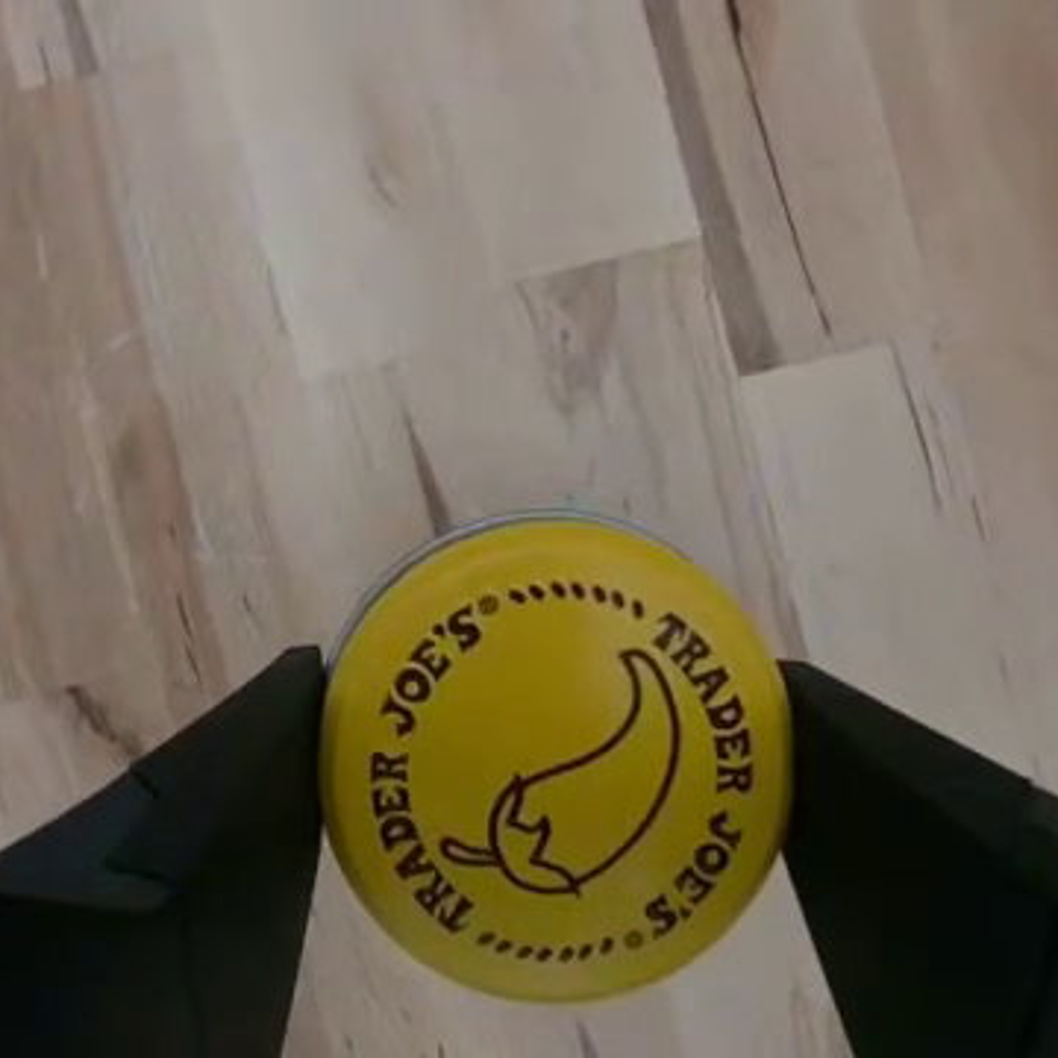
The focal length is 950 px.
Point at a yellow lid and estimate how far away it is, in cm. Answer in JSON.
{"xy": [559, 718], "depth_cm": 9.3}
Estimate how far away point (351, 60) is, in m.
0.204
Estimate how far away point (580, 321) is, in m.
0.203
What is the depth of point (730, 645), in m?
0.095
